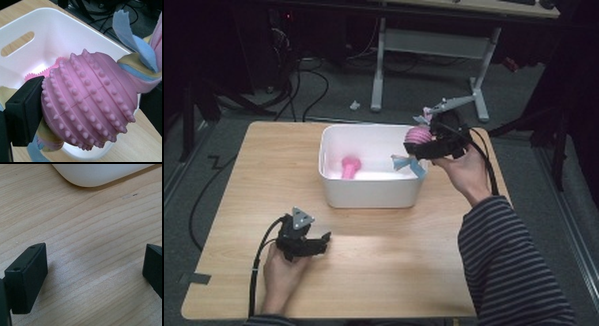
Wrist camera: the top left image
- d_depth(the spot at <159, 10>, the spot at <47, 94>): 1.344 m
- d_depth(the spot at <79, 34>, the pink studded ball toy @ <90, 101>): 0.233 m
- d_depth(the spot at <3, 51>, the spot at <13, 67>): 0.087 m
